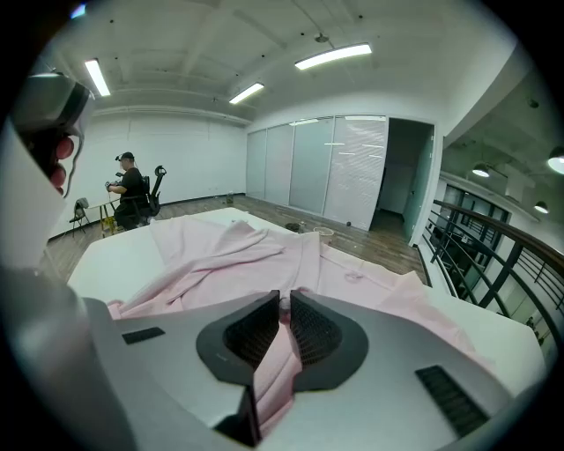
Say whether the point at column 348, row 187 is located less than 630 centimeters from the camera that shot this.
yes
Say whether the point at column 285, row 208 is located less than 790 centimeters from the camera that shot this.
yes
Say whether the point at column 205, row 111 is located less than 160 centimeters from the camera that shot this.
no
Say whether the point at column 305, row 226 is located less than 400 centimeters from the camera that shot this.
yes
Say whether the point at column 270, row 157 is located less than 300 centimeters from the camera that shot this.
no
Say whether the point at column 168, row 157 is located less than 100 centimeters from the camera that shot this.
no
